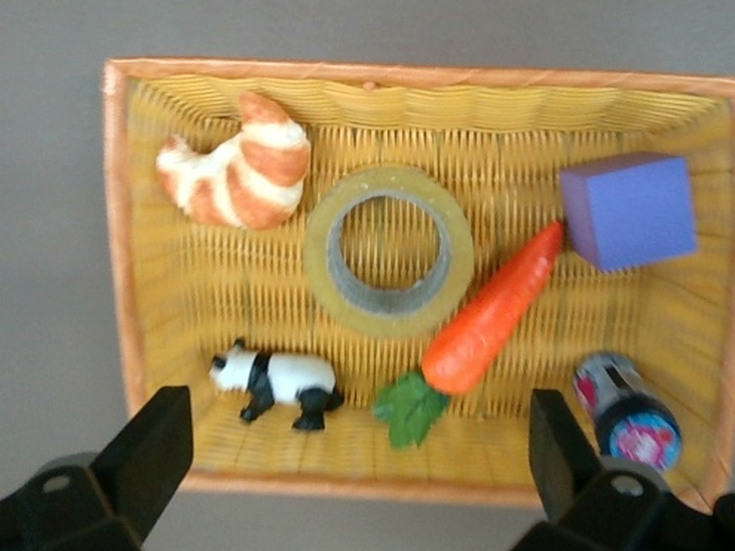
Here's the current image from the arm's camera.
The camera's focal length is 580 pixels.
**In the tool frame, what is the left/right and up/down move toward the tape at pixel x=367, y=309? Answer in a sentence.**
It's 0.9 cm left and 2.6 cm down in the gripper's frame.

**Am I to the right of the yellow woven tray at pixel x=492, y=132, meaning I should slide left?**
no

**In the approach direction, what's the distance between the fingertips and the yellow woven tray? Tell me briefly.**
Something like 24.8 cm.

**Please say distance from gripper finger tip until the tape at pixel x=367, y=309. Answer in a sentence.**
The tape is 21.7 cm away.

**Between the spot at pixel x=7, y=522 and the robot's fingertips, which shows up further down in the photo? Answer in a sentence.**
The spot at pixel x=7, y=522 is further down in the photo.

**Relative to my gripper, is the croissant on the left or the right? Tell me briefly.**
Left, that's it.

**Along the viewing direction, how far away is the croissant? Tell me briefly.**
36.5 cm.

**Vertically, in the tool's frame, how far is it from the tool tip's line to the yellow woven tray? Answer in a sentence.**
I'd say 9.2 cm up.

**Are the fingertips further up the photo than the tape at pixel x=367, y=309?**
No.

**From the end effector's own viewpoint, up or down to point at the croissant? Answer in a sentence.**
Head up to aim at the croissant.

